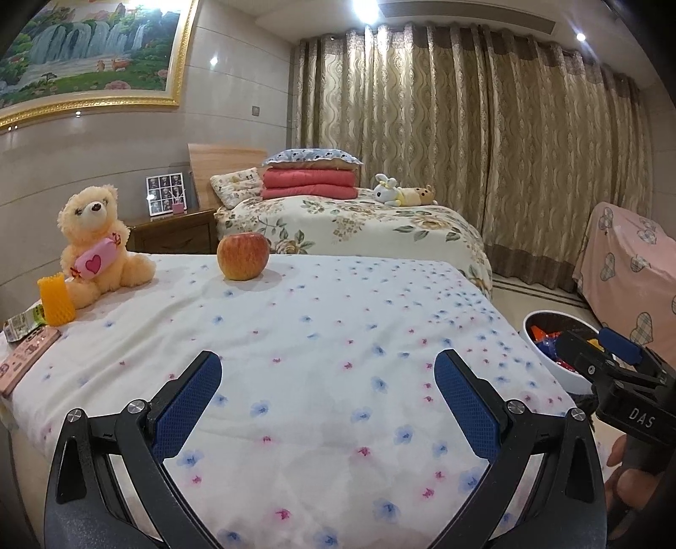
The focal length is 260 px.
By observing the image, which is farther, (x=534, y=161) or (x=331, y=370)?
(x=534, y=161)

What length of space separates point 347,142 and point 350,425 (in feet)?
7.699

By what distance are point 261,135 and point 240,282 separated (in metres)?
2.131

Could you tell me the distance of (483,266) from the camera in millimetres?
891

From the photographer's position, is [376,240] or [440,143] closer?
[376,240]

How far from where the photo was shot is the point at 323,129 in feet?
7.071

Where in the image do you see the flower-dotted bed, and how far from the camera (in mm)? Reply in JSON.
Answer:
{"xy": [321, 338], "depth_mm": 282}

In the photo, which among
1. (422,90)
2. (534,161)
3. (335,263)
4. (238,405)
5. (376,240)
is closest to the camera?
(238,405)

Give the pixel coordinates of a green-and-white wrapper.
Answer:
(23, 325)

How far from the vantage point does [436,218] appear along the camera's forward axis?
104.2 centimetres

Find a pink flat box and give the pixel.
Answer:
[25,359]

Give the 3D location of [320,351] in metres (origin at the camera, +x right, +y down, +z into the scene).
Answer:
(-0.005, 0.075, 0.261)

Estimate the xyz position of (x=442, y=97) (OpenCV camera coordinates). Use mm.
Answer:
(956, -1468, 1596)

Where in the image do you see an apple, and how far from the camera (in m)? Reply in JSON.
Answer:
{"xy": [243, 256], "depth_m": 0.402}

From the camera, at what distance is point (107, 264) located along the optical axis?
0.331 m

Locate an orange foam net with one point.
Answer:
(55, 300)

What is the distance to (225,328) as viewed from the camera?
29.0cm

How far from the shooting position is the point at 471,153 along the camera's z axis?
1663 mm

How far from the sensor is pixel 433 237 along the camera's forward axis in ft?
3.138

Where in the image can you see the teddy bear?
(95, 249)

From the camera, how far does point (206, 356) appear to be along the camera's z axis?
98mm

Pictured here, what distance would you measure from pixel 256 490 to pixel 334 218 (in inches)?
43.57

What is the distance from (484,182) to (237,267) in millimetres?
2004
